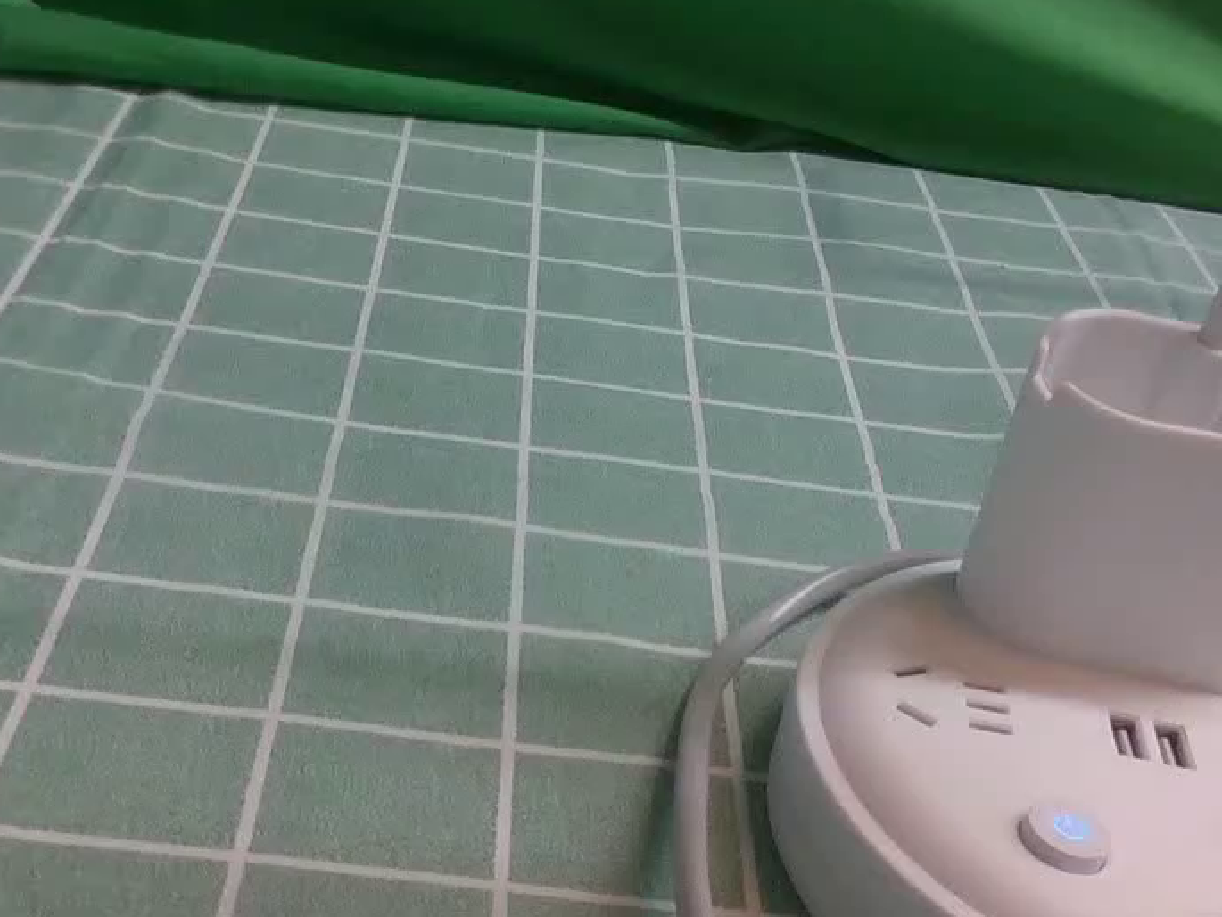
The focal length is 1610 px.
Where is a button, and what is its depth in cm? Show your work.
Location: (1064, 837)
Opposite edges: (1021, 817), (1106, 859)
Size in the image = √((1106 - 1021)² + (859 - 817)²) = 95 px
True size ≈ 1.6 cm
Distance = focal length · true size / size in the image = 1610 · 1.6 / 95 = 27.1 cm
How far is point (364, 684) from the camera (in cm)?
34.8
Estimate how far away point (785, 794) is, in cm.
31.6
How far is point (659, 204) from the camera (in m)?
0.574
